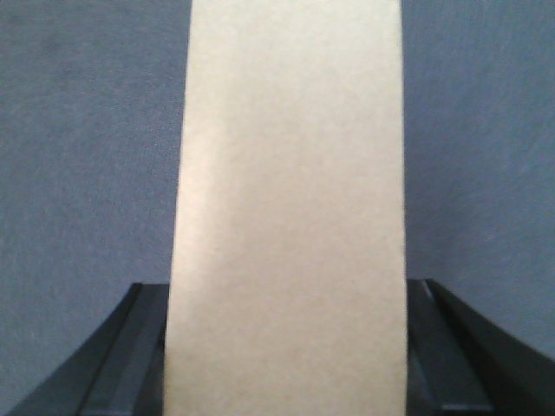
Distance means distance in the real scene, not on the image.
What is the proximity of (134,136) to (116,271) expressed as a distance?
91 mm

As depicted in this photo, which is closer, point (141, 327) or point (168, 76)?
point (141, 327)

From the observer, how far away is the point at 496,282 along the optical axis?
274 millimetres

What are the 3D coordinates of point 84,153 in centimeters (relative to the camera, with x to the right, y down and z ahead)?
(-12.9, -2.7, 28.9)

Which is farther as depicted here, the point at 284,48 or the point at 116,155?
the point at 116,155

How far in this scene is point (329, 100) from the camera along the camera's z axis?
0.294ft

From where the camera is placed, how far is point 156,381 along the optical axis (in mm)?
79

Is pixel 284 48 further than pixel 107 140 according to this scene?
No

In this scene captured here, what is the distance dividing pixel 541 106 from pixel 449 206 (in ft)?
0.31

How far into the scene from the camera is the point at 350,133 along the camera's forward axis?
8.9 cm

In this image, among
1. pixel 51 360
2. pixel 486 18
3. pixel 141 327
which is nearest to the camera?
pixel 141 327

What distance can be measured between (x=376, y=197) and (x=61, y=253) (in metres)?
0.25

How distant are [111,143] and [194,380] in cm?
23.8

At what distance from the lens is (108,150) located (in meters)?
0.29

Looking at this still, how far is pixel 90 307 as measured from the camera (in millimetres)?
275

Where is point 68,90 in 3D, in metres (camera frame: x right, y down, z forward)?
(-0.144, -0.071, 0.296)

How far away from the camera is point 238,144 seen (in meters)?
0.09

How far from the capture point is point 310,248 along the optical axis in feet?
0.28

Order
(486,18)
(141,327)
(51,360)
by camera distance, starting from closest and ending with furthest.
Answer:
(141,327)
(51,360)
(486,18)

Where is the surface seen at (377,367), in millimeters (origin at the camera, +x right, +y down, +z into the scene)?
(20, 34, 83)

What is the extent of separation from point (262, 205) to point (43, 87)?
0.27 meters

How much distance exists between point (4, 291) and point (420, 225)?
0.27 m

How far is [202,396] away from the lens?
83 mm
